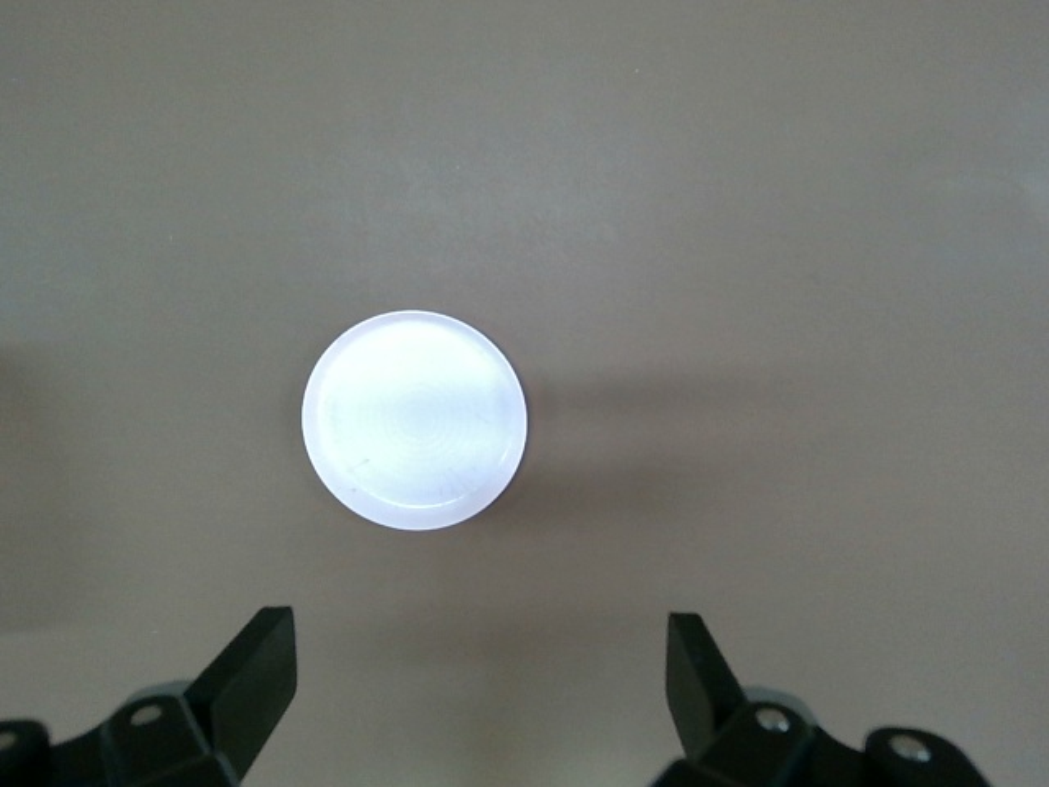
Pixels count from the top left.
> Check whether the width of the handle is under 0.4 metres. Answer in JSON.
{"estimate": null}
> Tell me the width of the round white plate in the real world. Give it in metres. Answer in JSON.
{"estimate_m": 0.187}
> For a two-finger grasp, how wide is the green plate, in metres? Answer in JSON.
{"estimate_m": null}
